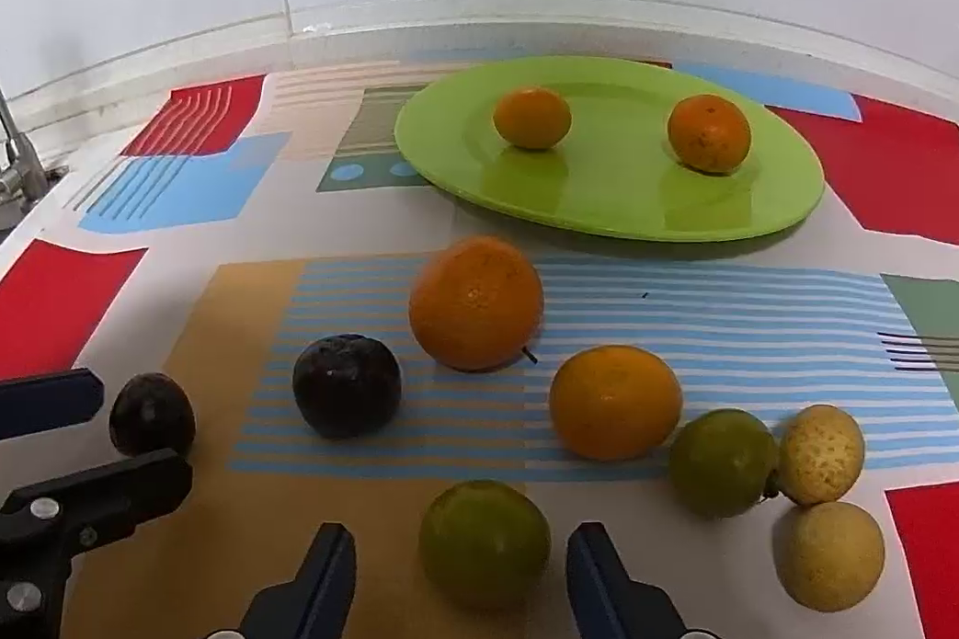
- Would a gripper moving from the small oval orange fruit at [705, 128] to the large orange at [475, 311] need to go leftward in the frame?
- Yes
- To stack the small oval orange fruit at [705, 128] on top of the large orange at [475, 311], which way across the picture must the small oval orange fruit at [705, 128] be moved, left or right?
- Left
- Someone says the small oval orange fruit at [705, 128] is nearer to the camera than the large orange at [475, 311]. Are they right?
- No
